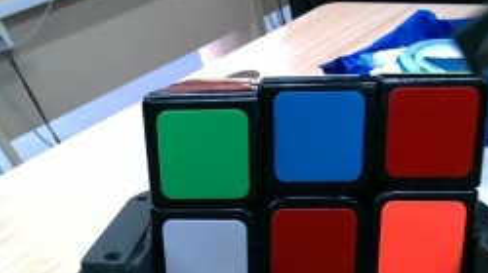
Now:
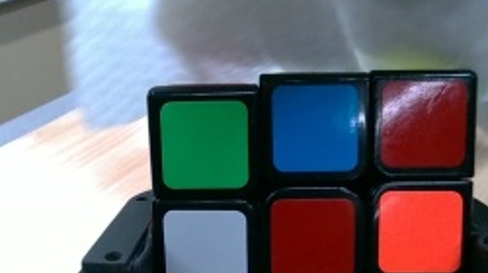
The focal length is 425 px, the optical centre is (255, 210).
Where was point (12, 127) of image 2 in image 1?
[104, 103]
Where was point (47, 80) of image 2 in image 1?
[136, 58]
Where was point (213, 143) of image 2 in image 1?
moved
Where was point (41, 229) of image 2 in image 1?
hidden
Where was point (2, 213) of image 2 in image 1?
[123, 175]
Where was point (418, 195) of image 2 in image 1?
moved
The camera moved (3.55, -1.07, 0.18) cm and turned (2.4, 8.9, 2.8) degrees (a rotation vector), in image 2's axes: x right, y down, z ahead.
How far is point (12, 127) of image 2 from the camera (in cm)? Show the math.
In image 1: (104, 103)
Lens distortion: small
Without the rotation = (104, 103) rotated by (-2.4, -8.9, -2.8) degrees = (21, 124)
Parallax in x = 21 - 12 = 9 px, too small to triangulate
Estimated depth ≈ 148.2 cm
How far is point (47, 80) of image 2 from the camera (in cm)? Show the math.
In image 1: (136, 58)
Lens distortion: small
Without the rotation = (136, 58) rotated by (-2.4, -8.9, -2.8) degrees = (56, 77)
Parallax in x = 56 - 47 = 9 px, too small to triangulate
Estimated depth ≈ 152.0 cm
